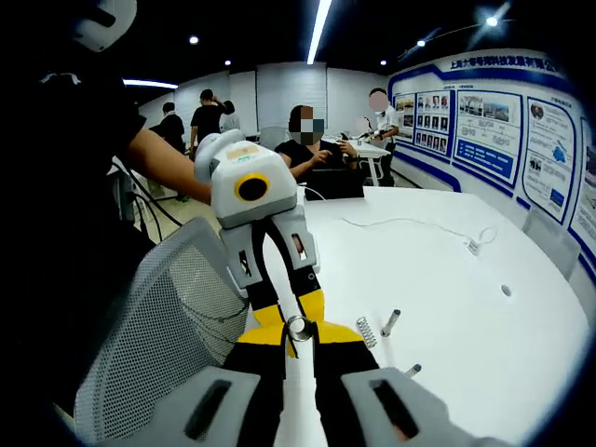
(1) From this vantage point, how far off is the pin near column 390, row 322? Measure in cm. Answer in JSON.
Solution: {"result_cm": 24}
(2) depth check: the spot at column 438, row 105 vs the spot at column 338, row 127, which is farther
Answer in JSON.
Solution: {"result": "spot at column 338, row 127"}
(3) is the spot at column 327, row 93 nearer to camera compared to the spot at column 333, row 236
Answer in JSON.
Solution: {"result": false}
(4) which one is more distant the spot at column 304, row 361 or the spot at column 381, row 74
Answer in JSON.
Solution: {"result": "spot at column 381, row 74"}
